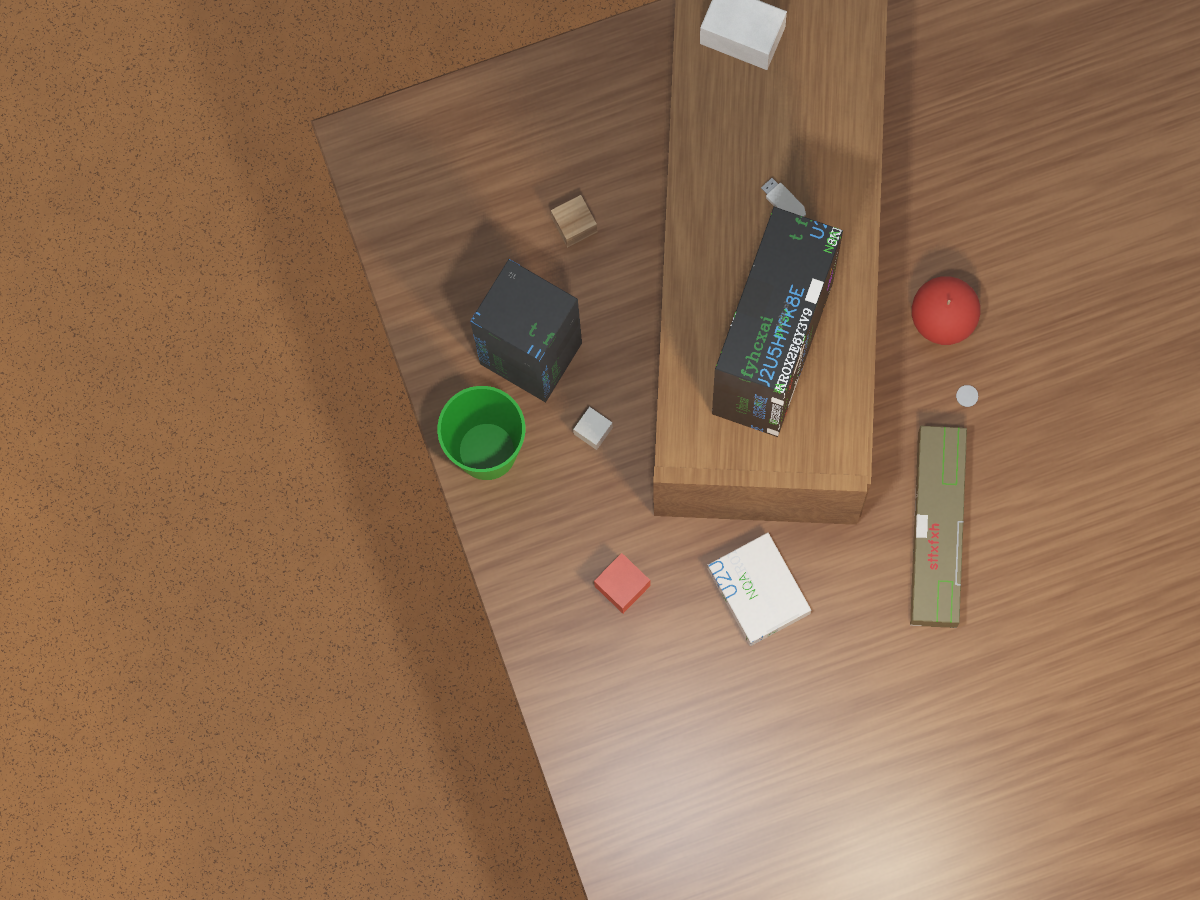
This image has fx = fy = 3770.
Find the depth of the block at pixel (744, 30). 3.5 meters
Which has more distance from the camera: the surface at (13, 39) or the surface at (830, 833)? the surface at (13, 39)
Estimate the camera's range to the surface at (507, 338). 3.5 meters
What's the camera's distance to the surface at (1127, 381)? 3.7 meters
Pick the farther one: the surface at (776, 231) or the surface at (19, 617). the surface at (19, 617)
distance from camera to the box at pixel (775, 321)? 3.3 meters
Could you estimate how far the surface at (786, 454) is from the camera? 3.5 meters
